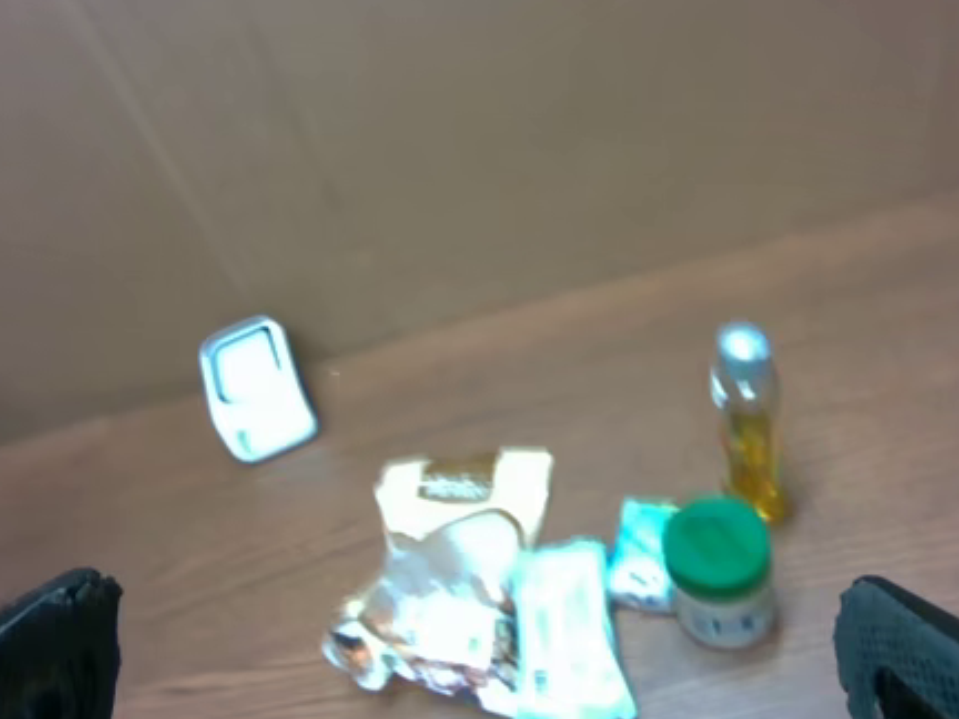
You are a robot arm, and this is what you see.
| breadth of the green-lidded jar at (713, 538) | 6.0 centimeters |
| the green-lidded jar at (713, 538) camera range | 44.8 centimeters |
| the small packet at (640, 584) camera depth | 49.9 centimeters |
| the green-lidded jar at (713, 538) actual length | 9.6 centimeters |
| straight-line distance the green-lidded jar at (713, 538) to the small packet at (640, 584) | 7.7 centimeters |
